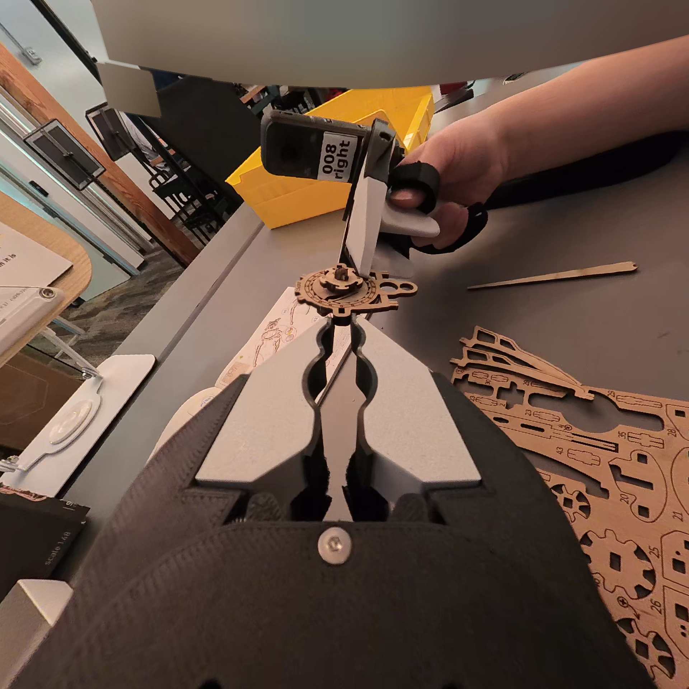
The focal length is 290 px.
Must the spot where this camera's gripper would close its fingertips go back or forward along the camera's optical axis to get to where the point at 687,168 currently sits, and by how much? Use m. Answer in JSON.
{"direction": "forward", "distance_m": 0.076}

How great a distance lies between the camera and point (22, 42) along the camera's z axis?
3.11 metres

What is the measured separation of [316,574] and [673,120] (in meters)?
0.38

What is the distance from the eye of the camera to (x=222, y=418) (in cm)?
8.0

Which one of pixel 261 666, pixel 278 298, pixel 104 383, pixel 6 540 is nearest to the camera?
pixel 261 666

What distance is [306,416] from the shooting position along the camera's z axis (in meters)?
0.08

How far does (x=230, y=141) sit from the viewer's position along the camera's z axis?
3.009 ft

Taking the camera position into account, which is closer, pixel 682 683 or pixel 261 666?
pixel 261 666

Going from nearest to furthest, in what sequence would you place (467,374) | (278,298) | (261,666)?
(261,666) → (467,374) → (278,298)

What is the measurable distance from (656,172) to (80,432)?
0.66 meters

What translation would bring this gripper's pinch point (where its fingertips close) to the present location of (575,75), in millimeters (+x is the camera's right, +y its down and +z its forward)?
(175, -189, 67)

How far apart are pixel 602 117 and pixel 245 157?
0.99 m

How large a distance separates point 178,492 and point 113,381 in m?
0.47

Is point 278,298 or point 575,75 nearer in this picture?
point 575,75

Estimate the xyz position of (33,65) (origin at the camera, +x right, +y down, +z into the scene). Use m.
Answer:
(-3.409, -3.063, 3.169)

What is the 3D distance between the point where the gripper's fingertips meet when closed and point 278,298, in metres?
0.24

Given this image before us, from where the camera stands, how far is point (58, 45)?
331.7 cm

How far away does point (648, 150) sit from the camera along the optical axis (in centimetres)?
24.1

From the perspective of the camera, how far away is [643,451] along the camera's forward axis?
13.7 cm

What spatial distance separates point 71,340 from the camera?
10.440 feet

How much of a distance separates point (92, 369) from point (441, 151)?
0.52m

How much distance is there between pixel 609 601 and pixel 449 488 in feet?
0.39

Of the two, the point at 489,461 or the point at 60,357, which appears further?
the point at 60,357

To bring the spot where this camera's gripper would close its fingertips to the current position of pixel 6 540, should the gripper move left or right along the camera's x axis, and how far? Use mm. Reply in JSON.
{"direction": "left", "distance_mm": 258}

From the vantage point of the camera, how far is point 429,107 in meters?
0.45

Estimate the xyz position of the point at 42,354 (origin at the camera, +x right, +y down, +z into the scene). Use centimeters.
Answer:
(-209.2, 6.6, 200.5)

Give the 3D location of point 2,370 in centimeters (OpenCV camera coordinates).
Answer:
(-218.5, 16.4, 184.8)
